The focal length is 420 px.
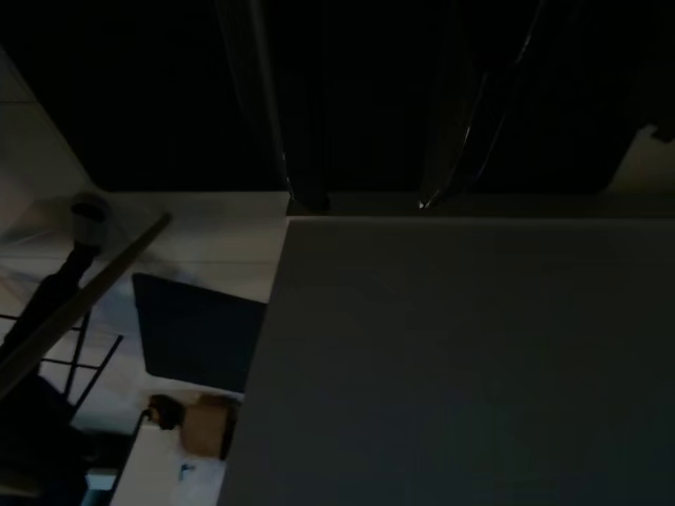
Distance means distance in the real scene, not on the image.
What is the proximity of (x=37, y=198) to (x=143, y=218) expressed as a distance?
0.932ft

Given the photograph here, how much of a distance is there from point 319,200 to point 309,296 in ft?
2.430

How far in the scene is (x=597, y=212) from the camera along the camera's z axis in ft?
2.974

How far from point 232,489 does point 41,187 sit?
94.5cm

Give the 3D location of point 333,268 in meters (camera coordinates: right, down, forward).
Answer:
(-0.009, 0.027, 0.873)

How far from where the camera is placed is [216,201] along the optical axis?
1.074 metres

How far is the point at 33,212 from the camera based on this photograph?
1171 mm

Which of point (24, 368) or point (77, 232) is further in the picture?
point (77, 232)

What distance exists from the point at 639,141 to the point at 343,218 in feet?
2.066

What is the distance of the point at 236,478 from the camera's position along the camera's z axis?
2.062 ft

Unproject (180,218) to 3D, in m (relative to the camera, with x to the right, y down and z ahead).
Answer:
(-0.428, -0.099, 1.138)

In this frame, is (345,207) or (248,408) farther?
(345,207)

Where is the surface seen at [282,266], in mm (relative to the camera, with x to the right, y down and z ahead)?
(-117, 23, 881)

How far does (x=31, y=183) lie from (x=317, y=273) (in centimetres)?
82.4

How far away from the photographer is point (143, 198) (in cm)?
109.2

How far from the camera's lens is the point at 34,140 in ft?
3.212

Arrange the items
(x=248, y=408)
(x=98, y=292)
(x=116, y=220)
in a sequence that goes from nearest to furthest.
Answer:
(x=248, y=408), (x=98, y=292), (x=116, y=220)

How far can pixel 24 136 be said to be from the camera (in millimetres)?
974

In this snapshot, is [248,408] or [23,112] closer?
[248,408]

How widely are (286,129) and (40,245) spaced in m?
1.512

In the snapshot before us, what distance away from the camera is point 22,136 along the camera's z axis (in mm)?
975

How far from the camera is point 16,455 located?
3.165 ft

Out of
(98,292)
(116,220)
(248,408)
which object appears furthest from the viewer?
(116,220)
